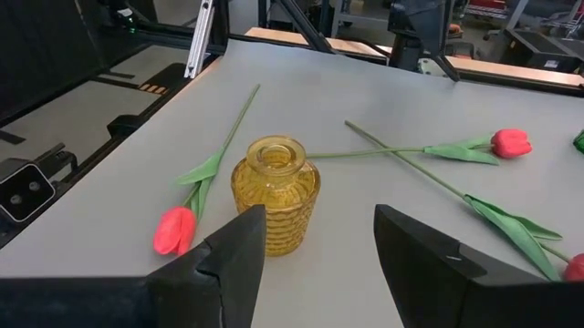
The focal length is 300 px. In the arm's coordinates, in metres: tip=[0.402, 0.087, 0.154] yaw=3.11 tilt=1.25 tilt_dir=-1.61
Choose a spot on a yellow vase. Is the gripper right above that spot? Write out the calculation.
Yellow vase: at (275, 177)
Going straight down, the gripper lands: below the image
Gap right in the image ≈ -0.022 m
Gap up in the image ≈ 0.088 m
Image right, in the arm's axes = (cos(yaw), sin(yaw)) = (cos(3.11), sin(3.11)) = (-1.000, 0.032)
Image up, in the arm's axes = (-sin(yaw), cos(yaw)) = (-0.032, -1.000)
Move = gap right * image right + gap up * image up = -0.022 * (-1.000, 0.032) + 0.088 * (-0.032, -1.000) = (0.019, -0.089) m
Target = tip + move = (0.402, 0.087) + (0.019, -0.089) = (0.421, -0.002) m
Length of the move = sqrt(0.019^2 + (-0.089)^2) = 0.091 m
Lined up (within 0.02 m)? 0.091 >= 0.02, so no
